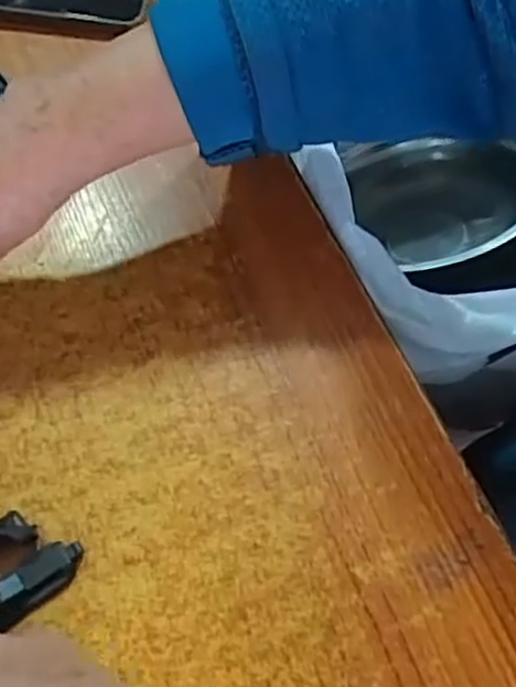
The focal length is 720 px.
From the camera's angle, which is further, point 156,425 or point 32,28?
point 32,28

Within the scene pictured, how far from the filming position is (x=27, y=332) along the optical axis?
14.02 inches

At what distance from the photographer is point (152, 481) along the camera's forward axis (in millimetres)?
328

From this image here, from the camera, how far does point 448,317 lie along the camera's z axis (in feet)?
1.38

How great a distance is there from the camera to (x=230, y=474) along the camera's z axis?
33.2 cm

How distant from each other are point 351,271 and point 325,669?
189mm

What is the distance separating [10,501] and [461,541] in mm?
200

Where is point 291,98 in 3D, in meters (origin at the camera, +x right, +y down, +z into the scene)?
(0.014, -0.106, 0.307)

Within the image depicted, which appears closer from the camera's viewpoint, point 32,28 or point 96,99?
point 96,99

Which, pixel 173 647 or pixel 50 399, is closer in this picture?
pixel 173 647

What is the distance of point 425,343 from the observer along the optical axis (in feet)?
1.35

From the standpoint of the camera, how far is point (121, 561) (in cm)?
31.3

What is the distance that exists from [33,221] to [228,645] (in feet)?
0.65

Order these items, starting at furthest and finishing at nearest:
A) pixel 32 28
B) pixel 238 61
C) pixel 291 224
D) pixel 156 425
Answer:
pixel 32 28, pixel 291 224, pixel 156 425, pixel 238 61

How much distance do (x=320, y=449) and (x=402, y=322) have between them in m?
0.11

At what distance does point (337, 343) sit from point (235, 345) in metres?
0.05

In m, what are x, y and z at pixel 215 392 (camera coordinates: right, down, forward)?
(-0.021, 0.023, 0.348)

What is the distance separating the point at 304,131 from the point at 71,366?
0.16 m

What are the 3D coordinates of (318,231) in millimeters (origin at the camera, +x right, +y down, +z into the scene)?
(32, -62, 388)

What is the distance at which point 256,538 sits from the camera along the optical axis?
320 mm

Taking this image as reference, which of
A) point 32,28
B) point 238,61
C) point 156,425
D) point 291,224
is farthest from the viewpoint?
point 32,28

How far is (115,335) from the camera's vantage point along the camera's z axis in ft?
1.18

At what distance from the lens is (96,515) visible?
320 mm
